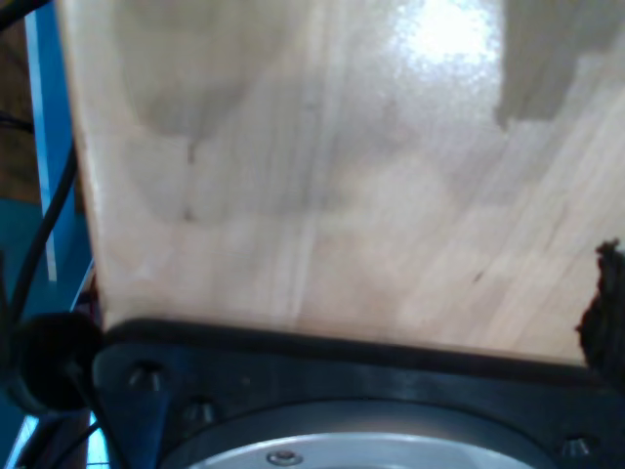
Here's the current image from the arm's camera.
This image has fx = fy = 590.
Is there a wooden table in view? Return a boolean.

true

how far between pixel x=473, y=341 and pixel x=336, y=331
In centimeters, please. Reply in plain English.

Looks like 3.4 centimeters.

How much deeper does the black base plate at x=342, y=362 sit in the image than pixel x=456, y=173, in centimeters? Reply in plain English.

Roughly 3.1 centimeters farther from the camera.

